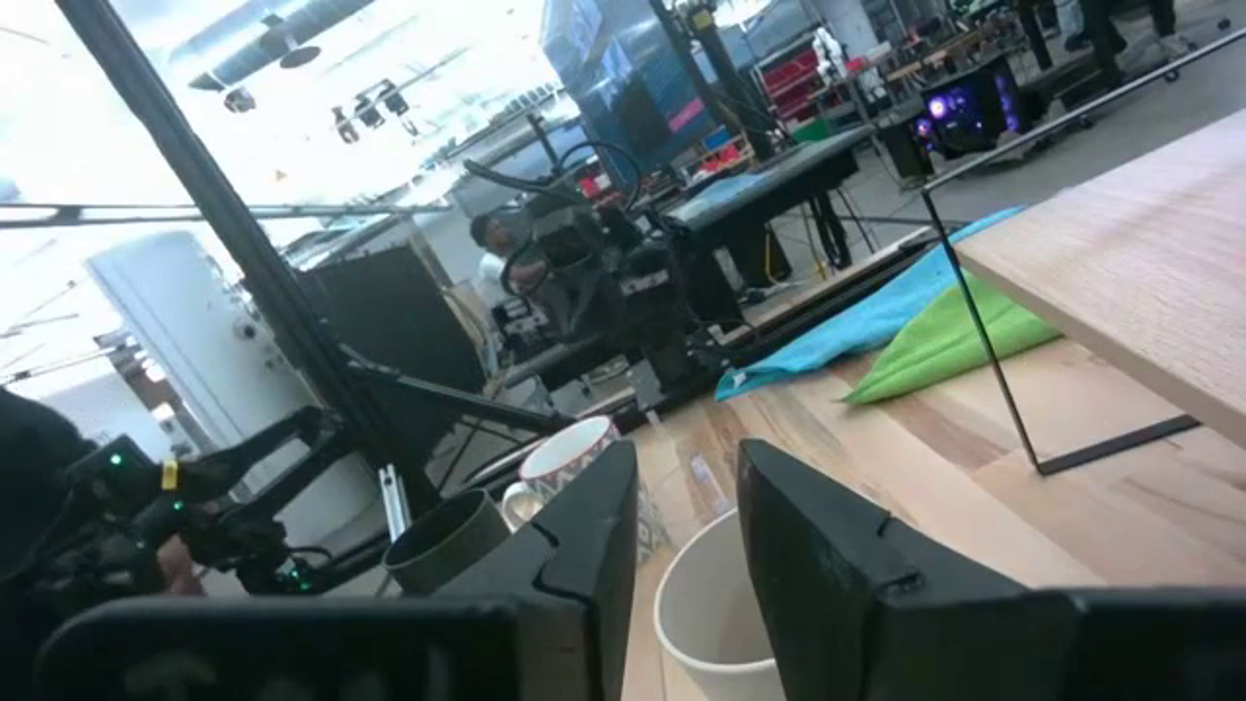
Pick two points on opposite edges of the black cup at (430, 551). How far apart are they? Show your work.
Real span ≈ 7.2 cm
Endpoints: (395, 577), (493, 507)
Span in the image = √((493 - 395)² + (577 - 507)²) = 120 px
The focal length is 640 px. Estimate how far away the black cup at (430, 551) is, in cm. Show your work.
Depth = focal length × real span / span in the image = 640 × 7.2 / 120 = 38.4 cm
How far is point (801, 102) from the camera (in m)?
5.419
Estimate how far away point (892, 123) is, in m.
5.261
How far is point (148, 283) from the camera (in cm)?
393.8
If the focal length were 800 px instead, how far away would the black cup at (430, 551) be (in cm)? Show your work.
Depth = focal length × real span / span in the image = 800 × 7.2 / 120 = 48.0 cm
